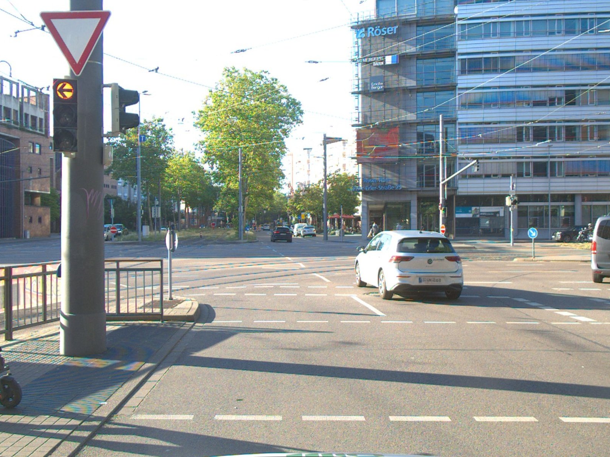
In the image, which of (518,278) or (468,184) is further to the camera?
(468,184)

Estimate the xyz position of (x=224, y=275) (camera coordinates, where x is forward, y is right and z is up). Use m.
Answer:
(19.99, -2.62, -1.44)

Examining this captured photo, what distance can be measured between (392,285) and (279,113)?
54742mm

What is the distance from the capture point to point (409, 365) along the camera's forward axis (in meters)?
6.99

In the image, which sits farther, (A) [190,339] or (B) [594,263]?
(B) [594,263]

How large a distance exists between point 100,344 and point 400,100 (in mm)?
59029

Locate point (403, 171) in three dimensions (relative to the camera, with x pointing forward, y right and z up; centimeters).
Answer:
(6332, 1015, 562)

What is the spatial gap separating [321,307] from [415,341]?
3.66 m

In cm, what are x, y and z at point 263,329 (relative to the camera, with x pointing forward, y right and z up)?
(941, -64, -147)

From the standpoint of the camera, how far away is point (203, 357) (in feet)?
24.0

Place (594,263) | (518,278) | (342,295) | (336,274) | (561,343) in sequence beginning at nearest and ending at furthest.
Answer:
(561,343)
(342,295)
(594,263)
(518,278)
(336,274)

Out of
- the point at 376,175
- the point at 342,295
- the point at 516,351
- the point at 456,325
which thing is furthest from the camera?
the point at 376,175

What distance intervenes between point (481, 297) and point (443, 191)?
49916 millimetres

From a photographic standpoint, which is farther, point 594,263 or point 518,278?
point 518,278

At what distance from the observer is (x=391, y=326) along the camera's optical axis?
31.4 feet

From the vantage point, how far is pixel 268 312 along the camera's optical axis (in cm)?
1121

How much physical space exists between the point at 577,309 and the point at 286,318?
18.8 ft

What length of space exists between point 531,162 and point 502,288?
157 ft

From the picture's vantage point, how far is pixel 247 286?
52.8 feet

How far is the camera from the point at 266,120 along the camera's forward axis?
69209 mm

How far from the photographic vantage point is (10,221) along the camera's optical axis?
76.6 metres

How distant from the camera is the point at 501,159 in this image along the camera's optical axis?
2358 inches

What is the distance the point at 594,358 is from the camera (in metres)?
7.47
